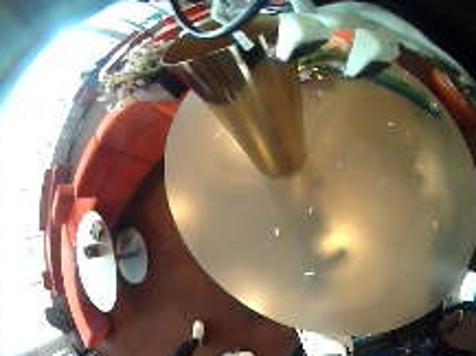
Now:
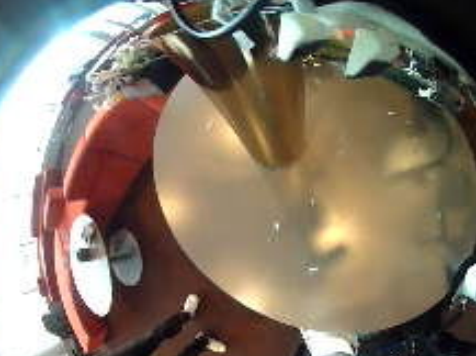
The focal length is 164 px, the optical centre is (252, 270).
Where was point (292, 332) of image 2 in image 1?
[291, 334]
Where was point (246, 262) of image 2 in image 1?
[249, 264]
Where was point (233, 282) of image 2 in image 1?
[235, 282]
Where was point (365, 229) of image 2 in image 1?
[365, 236]
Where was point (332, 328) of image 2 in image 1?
[328, 330]
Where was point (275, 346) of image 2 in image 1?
[274, 348]
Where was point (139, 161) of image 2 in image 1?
[149, 163]
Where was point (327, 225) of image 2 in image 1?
[329, 231]
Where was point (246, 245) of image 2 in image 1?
[249, 247]
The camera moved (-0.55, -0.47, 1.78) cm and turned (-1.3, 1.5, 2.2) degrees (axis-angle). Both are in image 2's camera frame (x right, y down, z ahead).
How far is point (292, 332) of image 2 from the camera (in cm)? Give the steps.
Match in image 1: (291, 334)
Lens distortion: small
With the camera's turn undone = (291, 334) rotated by (1.3, -1.5, -2.2) degrees = (289, 328)
Disparity in y = 328 - 332 = -4 px, too small to triangulate
Estimated depth ≈ 123.5 cm
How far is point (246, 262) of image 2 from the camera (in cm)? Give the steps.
Match in image 1: (249, 264)
Lens distortion: small
With the camera's turn undone = (249, 264) rotated by (1.3, -1.5, -2.2) degrees = (244, 260)
Disparity in x = 244 - 246 = -2 px, too small to triangulate
Estimated depth ≈ 34.0 cm
